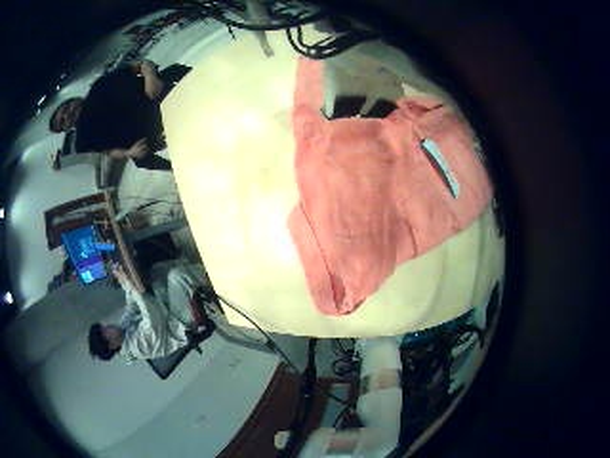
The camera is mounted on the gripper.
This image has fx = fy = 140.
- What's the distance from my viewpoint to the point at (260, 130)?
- Approximately 19.3 cm.
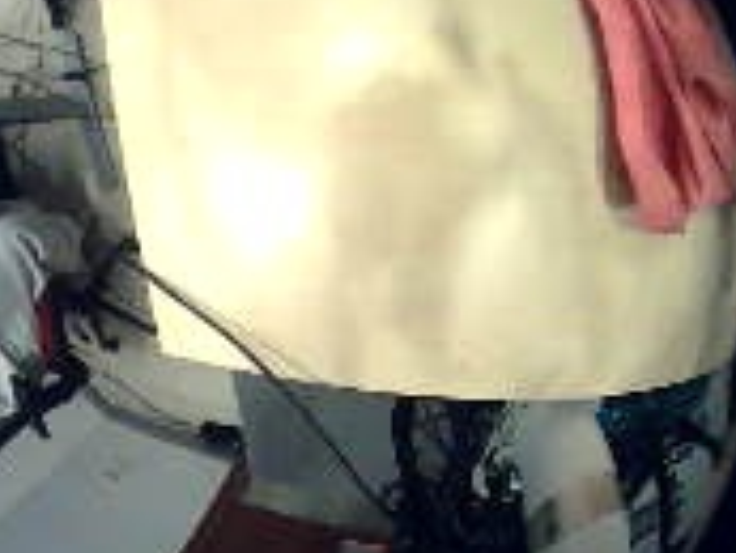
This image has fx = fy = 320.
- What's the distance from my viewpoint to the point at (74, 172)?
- Approximately 87.5 cm.
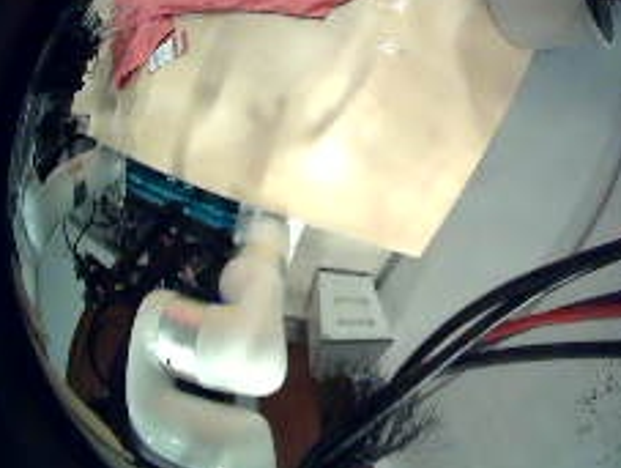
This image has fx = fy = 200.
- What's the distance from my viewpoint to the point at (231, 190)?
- Approximately 37.3 cm.
